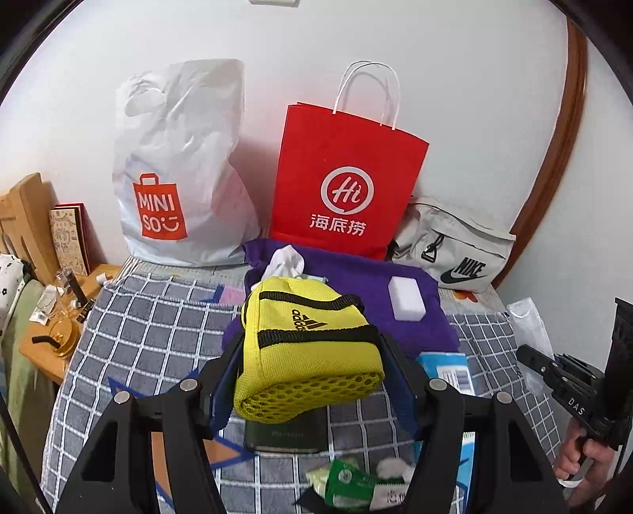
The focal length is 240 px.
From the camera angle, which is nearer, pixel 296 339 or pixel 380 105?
pixel 296 339

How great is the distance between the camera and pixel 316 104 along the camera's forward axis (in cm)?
36.8

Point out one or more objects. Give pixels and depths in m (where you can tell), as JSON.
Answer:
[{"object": "red paper bag", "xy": [348, 186], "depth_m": 0.364}, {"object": "white sponge block", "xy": [406, 297], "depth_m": 0.397}, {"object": "wooden bedside table", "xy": [37, 352]}, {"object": "net bag", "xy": [528, 320]}, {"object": "green packet", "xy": [348, 482], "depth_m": 0.180}, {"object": "white Miniso plastic bag", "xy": [178, 170], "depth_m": 0.245}]

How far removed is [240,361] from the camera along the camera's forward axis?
94 mm

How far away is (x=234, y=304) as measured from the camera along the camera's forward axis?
355mm

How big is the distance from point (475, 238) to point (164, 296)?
23.84 inches

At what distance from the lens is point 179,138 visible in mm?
223

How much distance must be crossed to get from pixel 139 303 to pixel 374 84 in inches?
21.85

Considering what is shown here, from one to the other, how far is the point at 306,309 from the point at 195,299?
0.29m

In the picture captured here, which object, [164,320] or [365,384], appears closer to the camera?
[365,384]

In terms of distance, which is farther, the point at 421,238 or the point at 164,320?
the point at 421,238

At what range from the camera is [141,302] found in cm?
30.4

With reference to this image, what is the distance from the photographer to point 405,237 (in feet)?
1.53

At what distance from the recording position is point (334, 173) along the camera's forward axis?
0.35m

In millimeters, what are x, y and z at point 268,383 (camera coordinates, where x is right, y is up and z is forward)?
(-16, -38, 79)

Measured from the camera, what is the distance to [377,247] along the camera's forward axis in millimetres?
449

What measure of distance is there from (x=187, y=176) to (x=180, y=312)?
19.3cm

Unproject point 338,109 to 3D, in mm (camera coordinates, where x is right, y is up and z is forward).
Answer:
(49, 310, 377)
